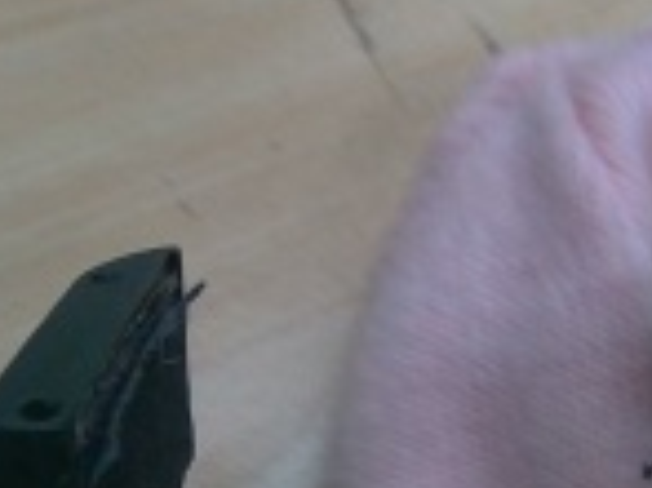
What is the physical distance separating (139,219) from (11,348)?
0.03 meters

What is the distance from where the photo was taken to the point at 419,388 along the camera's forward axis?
0.376 feet

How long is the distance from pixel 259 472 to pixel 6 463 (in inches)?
2.97

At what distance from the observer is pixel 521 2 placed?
0.600 ft

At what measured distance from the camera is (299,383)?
14.8 cm

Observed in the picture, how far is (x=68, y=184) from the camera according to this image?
0.532ft

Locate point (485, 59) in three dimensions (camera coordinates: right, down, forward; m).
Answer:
(0.029, -0.034, 0.176)

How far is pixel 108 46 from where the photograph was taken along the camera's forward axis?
175mm

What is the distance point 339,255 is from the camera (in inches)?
6.23

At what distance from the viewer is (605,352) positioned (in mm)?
101

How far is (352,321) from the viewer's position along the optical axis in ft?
0.50

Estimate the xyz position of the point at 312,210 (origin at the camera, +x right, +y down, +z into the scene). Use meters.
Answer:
(-0.002, -0.005, 0.162)

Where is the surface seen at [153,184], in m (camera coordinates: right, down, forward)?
(-0.029, -0.010, 0.163)

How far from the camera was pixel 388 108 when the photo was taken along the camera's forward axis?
6.73 inches

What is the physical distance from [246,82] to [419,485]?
9.1cm
